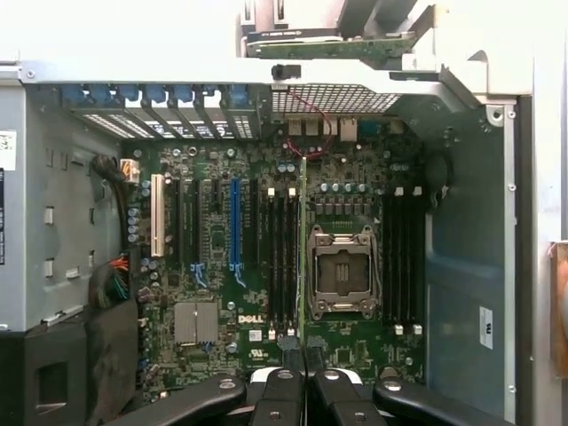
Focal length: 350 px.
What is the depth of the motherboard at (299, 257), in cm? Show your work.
Physical span ≈ 30.3 cm
Edges: (142, 270), (423, 248)
Span in the image = √((423 − 142)² + (270 − 248)²) = 282 px
Depth = focal length × physical span ÷ span in the image = 350 × 30.3 ÷ 282 = 37.6 cm
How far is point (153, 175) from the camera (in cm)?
36.2
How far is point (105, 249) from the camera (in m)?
0.34
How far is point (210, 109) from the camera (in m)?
0.28
